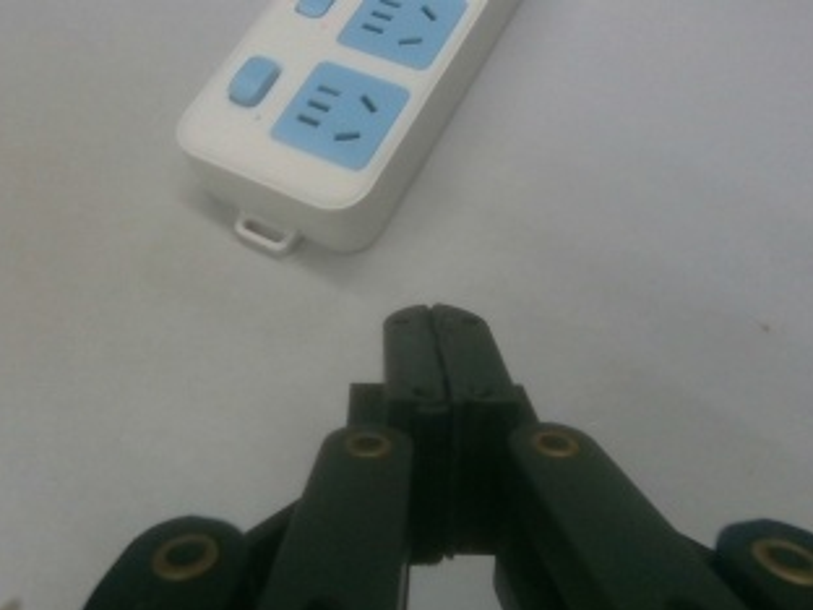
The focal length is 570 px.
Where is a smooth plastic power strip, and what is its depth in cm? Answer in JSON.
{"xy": [313, 123], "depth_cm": 17.6}
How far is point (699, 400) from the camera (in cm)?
16.2
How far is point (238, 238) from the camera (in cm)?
19.6
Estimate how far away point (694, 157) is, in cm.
19.2
